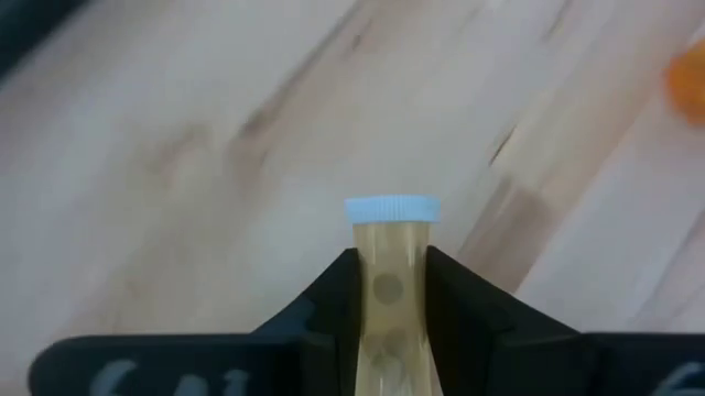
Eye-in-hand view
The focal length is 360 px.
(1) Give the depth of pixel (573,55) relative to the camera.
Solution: 16.4 cm
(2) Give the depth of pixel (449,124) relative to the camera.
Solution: 15.7 cm
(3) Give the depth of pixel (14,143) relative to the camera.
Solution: 15.2 cm
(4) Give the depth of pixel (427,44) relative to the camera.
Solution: 16.3 cm
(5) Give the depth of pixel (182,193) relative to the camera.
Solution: 15.0 cm
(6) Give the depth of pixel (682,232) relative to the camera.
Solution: 15.0 cm
